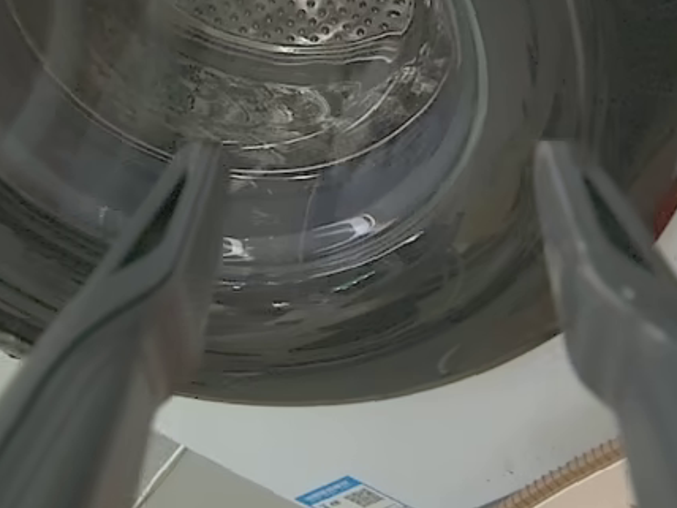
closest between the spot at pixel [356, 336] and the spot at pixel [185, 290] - The spot at pixel [185, 290]
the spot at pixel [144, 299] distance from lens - 93mm
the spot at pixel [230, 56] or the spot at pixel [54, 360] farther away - The spot at pixel [230, 56]
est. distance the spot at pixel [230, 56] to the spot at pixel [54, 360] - 405mm
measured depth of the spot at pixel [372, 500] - 758mm
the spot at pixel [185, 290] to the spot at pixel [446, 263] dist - 386mm
